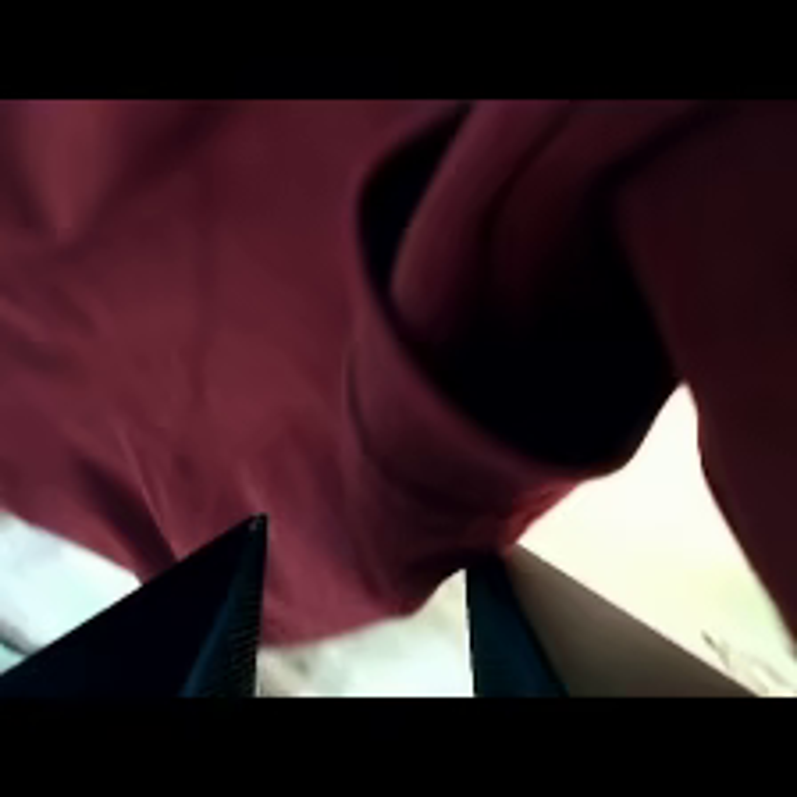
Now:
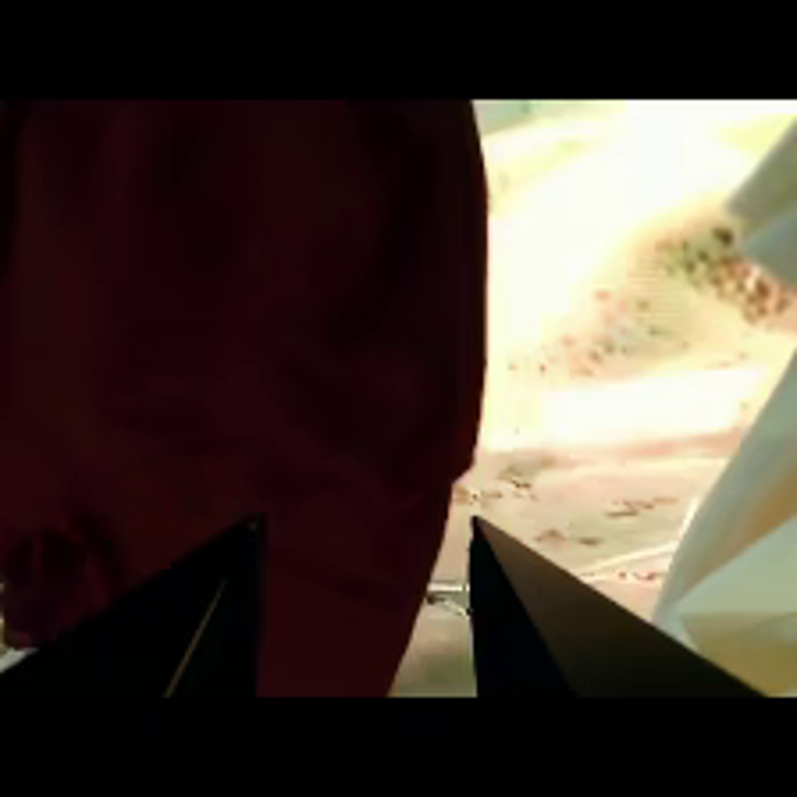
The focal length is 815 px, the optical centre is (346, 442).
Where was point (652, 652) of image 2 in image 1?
on the gripper
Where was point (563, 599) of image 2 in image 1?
on the gripper
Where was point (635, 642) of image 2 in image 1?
on the gripper
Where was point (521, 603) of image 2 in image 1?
on the gripper
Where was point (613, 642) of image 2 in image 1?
on the gripper
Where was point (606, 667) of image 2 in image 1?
on the gripper
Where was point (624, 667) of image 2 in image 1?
on the gripper
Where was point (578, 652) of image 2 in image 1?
on the gripper
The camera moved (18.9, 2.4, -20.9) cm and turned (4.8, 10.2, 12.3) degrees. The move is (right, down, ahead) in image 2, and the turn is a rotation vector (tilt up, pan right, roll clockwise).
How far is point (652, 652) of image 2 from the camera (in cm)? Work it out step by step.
In image 1: it moves with the camera, so can't triangulate
Depth ~ 10.8 cm
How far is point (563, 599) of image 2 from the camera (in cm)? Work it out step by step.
In image 1: it moves with the camera, so can't triangulate
Depth ~ 12.5 cm
